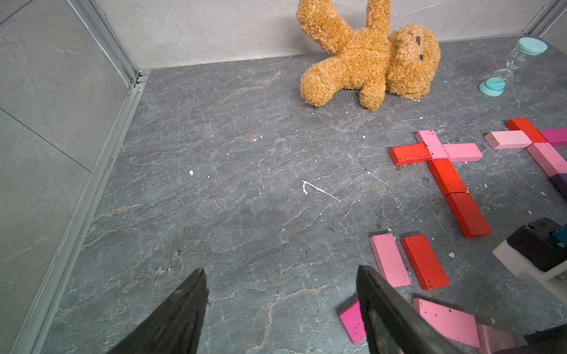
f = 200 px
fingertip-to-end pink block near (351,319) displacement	Right: 8.0 cm, down: 16.1 cm, forward: 6.9 cm
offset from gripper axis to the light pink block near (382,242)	Right: 13.7 cm, down: 11.8 cm
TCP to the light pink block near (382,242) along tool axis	13.7 cm
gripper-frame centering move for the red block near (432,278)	Right: 18.8 cm, down: 13.9 cm
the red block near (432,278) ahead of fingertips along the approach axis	10.1 cm
